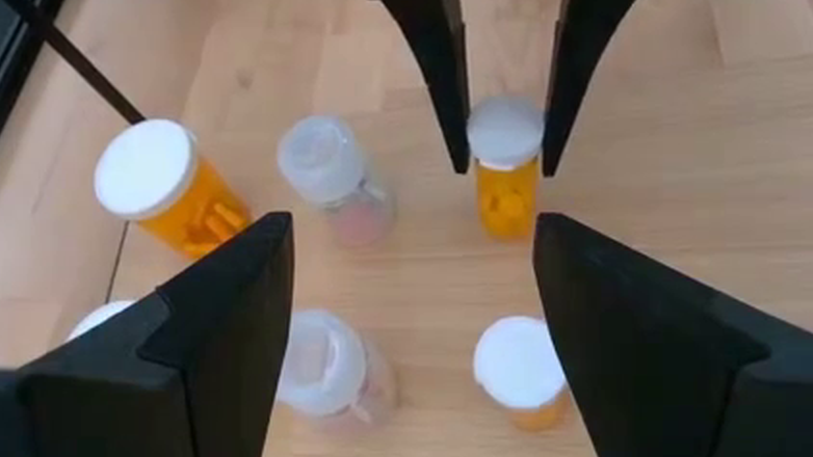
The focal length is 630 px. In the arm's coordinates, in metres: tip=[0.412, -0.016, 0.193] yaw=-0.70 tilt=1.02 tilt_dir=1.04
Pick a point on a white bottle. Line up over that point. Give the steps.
White bottle: pixel (336, 384)
Where the gripper would land: (479, 389)
Gap right in the image ≈ -0.045 m
Gap up in the image ≈ 0.005 m
Image right, in the arm's axes = (cos(yaw), sin(yaw)) = (cos(-0.70), sin(-0.70)) = (0.765, -0.644)
Image up, in the arm's axes = (-sin(yaw), cos(yaw)) = (0.644, 0.765)
Move = gap right · image right + gap up · image up = -0.045 · (0.765, -0.644) + 0.005 · (0.644, 0.765) = (-0.031, 0.033) m
New position = tip + move = (0.412, -0.016) + (-0.031, 0.033) = (0.381, 0.017) m
Length of the move = √((-0.031)² + 0.033²) = 0.045 m
Lined up already (within 0.02 m)? 0.045 ≥ 0.02, so no
